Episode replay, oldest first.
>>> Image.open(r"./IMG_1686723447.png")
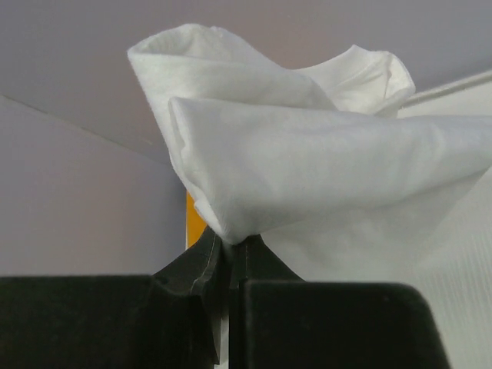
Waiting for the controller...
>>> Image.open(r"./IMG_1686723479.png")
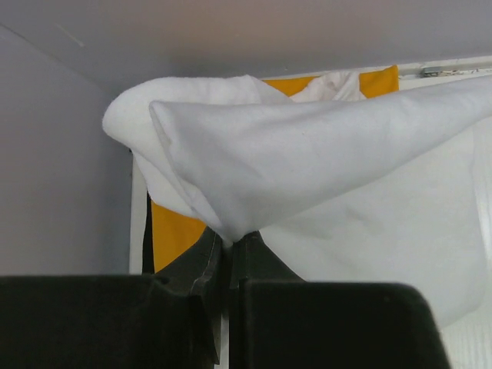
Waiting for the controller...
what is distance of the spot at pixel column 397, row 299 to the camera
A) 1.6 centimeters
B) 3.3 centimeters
B

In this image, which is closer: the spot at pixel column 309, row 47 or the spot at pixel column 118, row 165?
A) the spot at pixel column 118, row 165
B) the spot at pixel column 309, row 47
B

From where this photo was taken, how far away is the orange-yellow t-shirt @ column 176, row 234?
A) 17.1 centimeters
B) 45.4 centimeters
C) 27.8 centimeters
C

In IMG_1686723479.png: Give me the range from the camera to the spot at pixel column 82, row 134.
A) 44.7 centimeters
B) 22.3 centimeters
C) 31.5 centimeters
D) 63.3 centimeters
C

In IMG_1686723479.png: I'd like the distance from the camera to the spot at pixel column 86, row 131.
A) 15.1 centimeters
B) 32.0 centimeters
B

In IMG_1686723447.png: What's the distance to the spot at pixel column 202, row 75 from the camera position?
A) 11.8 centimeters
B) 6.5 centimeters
A

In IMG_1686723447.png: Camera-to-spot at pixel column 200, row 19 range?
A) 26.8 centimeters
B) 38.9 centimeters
A

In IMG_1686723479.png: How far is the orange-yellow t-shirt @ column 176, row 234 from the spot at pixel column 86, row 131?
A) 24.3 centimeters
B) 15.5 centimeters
B

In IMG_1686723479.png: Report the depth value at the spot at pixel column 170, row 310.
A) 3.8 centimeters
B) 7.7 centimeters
A

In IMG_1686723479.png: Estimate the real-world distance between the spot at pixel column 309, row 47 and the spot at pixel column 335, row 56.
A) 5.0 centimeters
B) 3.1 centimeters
B

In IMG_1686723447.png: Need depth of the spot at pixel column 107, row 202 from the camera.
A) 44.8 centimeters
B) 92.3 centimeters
A

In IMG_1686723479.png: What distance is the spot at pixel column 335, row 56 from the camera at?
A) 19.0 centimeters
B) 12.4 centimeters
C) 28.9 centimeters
C

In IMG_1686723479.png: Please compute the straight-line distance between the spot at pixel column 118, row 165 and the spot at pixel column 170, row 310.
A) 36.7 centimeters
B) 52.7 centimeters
A

